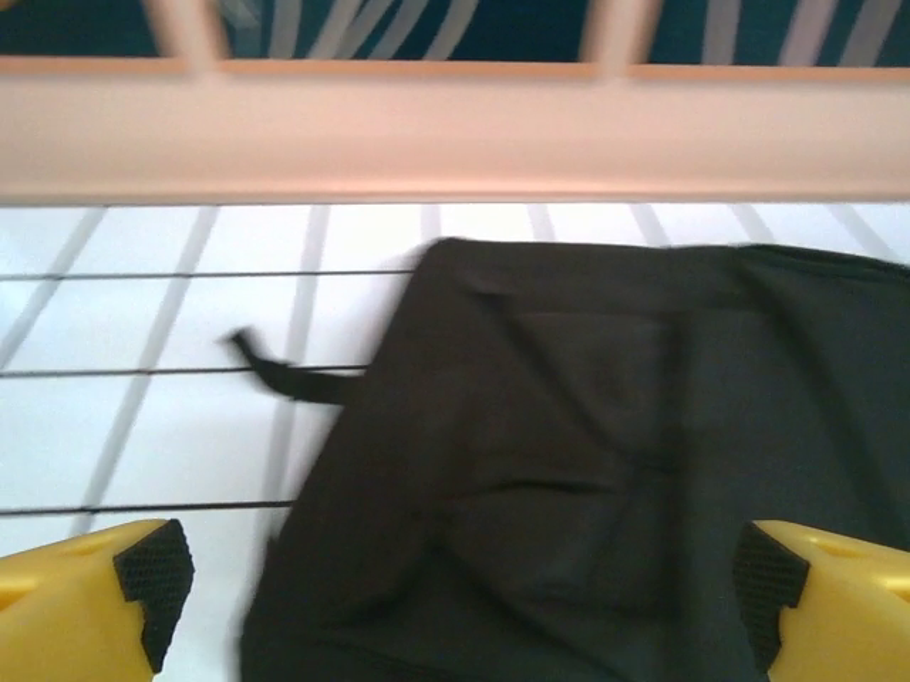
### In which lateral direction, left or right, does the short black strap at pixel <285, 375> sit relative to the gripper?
Left, I think.

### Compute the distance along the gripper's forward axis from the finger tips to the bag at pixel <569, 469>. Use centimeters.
12.6 cm or so.

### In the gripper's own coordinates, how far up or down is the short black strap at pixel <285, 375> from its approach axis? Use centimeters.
It's 11.3 cm down in the gripper's frame.

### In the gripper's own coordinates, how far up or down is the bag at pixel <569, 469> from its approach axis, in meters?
It's 0.085 m down in the gripper's frame.

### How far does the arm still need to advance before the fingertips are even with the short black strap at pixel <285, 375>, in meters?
0.257 m more.

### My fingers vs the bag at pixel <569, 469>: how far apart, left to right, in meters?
Should be 0.049 m right.

